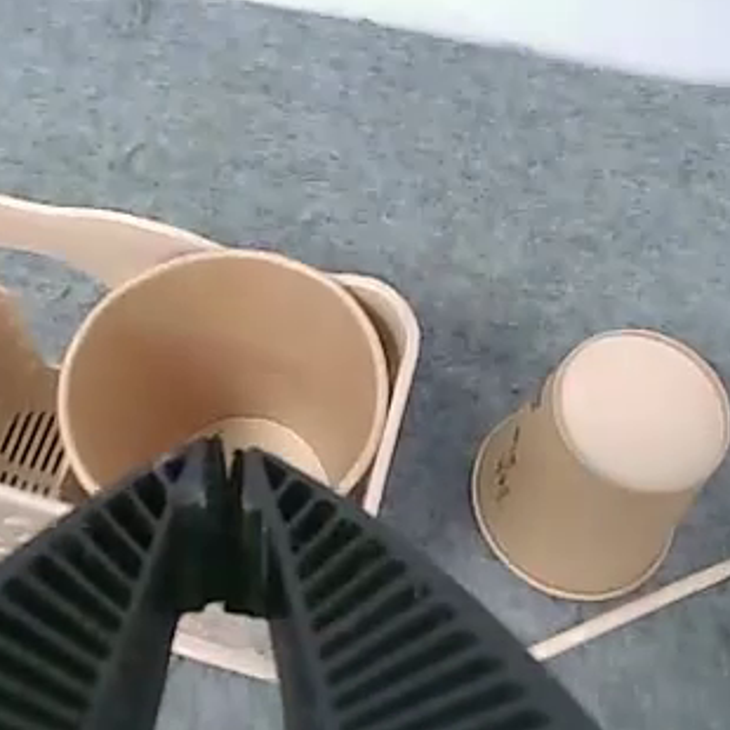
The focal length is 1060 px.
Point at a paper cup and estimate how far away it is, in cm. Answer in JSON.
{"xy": [589, 476], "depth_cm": 31.3}
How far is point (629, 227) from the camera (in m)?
0.448
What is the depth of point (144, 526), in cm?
11.6
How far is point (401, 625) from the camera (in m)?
0.098
